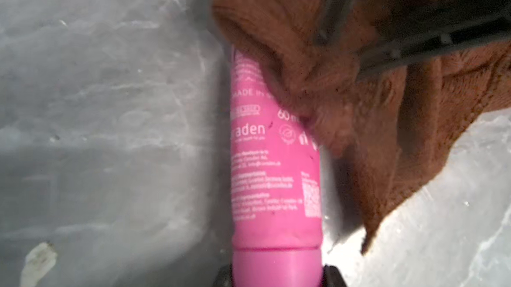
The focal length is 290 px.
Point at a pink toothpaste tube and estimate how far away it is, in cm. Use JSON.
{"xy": [273, 178], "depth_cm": 9.2}
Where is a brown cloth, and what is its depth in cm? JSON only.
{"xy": [401, 105], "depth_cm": 11.3}
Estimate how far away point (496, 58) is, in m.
0.14
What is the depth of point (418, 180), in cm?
11.3
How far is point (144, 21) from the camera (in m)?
0.12
